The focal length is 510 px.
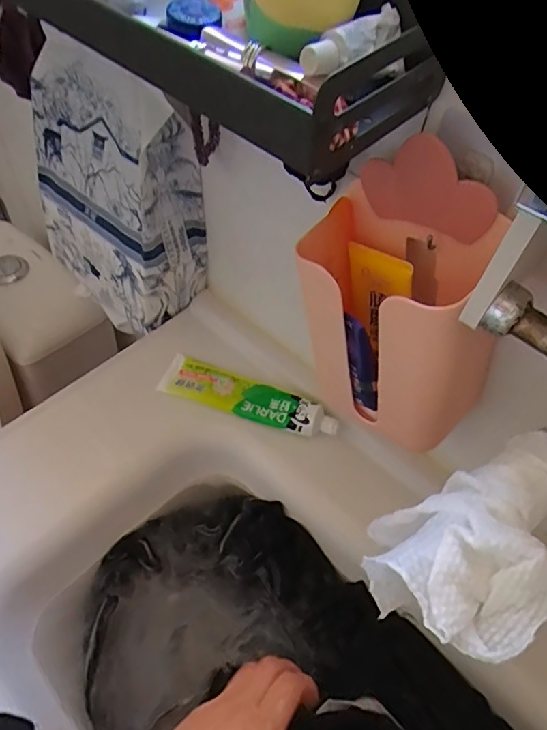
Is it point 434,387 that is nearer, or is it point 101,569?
point 434,387

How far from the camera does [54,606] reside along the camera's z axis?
1.570 feet

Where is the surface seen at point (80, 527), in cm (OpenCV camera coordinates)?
(-19.1, 16.1, 50.2)

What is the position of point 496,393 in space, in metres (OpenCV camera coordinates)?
(0.210, 0.027, 0.477)

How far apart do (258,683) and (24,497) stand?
29.0cm

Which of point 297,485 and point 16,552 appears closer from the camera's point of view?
point 16,552

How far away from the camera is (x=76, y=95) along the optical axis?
544mm

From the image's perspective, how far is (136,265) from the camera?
1.843 feet

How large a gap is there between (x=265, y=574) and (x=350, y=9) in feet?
1.576

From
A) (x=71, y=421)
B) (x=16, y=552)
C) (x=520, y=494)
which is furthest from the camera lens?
(x=71, y=421)

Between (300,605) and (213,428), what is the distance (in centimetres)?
20.1

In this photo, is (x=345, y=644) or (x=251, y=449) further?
(x=251, y=449)

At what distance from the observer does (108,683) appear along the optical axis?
453 millimetres

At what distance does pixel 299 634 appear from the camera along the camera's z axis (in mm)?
495

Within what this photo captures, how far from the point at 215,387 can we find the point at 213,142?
0.253 metres

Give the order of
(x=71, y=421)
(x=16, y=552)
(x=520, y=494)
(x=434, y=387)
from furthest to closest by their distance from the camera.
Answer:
(x=71, y=421) > (x=16, y=552) > (x=434, y=387) > (x=520, y=494)

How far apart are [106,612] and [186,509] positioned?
0.127 meters

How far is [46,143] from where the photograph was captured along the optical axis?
590 millimetres

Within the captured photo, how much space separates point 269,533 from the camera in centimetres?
53.4

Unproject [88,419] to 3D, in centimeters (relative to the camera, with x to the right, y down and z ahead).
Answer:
(-20.1, 5.9, 55.1)

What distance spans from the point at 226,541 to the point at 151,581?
0.084 m

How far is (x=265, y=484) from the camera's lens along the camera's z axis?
579 mm

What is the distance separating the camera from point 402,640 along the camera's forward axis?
48.4 centimetres
